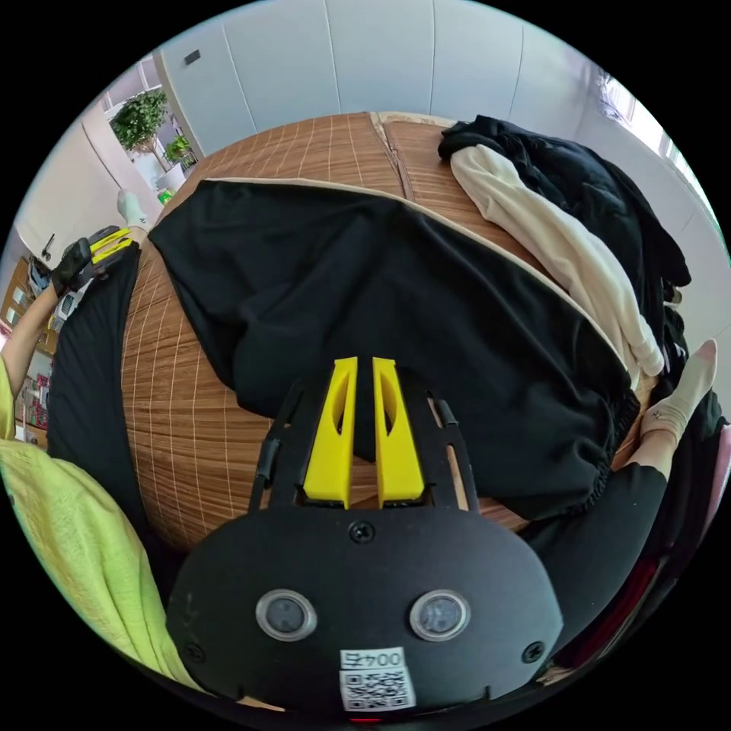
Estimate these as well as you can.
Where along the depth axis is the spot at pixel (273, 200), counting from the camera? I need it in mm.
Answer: 299 mm
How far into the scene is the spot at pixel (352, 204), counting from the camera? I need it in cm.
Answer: 26.7 cm
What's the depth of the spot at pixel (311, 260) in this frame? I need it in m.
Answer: 0.253 m
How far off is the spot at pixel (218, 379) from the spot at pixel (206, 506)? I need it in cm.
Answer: 17.4 cm
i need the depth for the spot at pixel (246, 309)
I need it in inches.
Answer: 9.6 in
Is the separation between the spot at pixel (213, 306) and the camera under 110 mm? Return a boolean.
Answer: false
